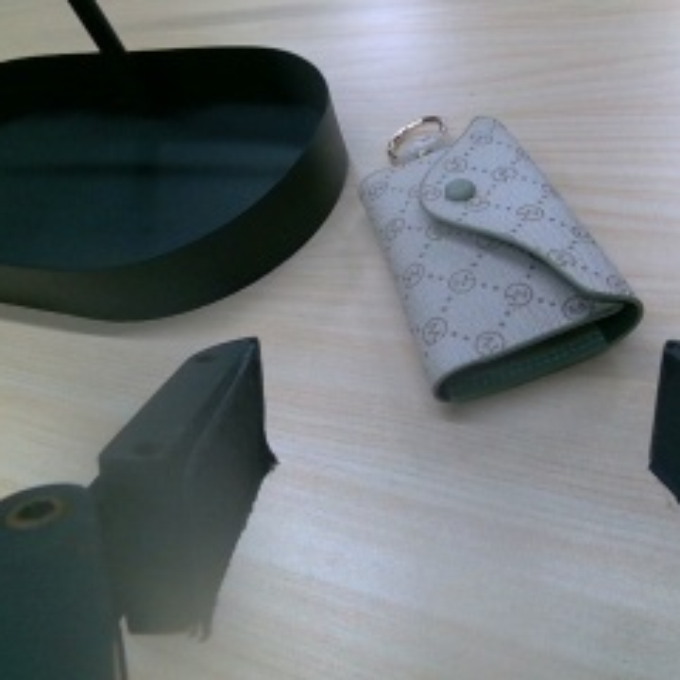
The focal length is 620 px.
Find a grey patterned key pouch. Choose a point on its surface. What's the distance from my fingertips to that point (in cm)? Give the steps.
Where the fingertips would meet: pixel (452, 375), depth ≈ 11.2 cm
Grey patterned key pouch: pixel (519, 304), depth ≈ 18.1 cm
Forward = object depth - fingertip depth = 18.1 - 11.2 = 6.9 cm
Right of the fingertips ≈ 2.5 cm
Down from the fingertips ≈ -1.7 cm
Distance = √(forward² + right² + down²) = √(6.9² + 2.5² + (-1.7)²) = 7.5 cm
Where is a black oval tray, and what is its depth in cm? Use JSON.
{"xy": [89, 185], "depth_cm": 31.1}
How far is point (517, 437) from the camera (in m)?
0.178
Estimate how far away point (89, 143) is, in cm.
33.8
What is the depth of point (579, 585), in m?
0.150
